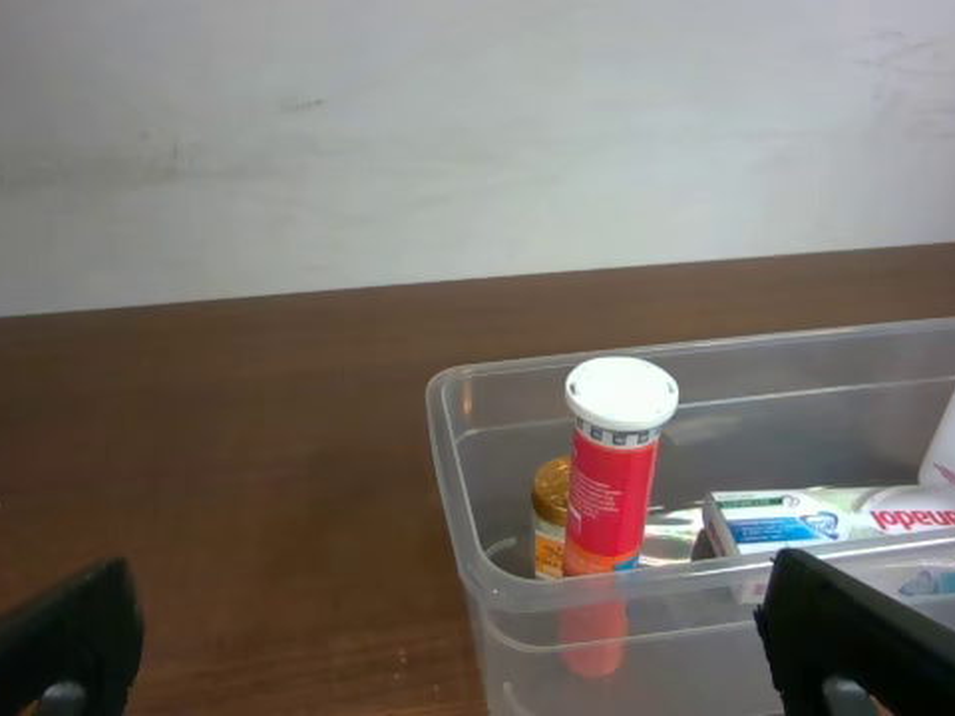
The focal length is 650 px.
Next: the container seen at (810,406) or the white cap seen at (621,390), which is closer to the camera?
white cap
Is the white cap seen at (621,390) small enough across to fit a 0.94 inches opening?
no
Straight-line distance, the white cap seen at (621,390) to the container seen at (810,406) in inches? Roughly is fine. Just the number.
7
